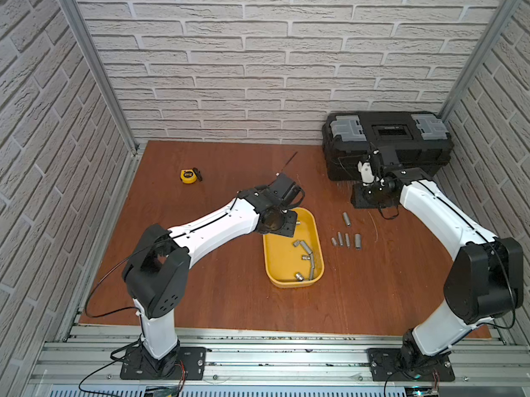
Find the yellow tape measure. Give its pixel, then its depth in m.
(188, 176), 1.103 m
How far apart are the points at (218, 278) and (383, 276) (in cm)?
49.2
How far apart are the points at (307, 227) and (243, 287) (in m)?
0.27
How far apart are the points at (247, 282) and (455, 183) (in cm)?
79.9
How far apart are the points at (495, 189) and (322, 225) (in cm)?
50.9
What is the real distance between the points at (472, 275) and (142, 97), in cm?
107.2
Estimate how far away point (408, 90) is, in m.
1.07
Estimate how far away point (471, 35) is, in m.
0.92
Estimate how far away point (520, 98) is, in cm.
80.5
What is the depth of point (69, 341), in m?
0.82
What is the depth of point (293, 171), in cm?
117.3
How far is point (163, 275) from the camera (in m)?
0.47
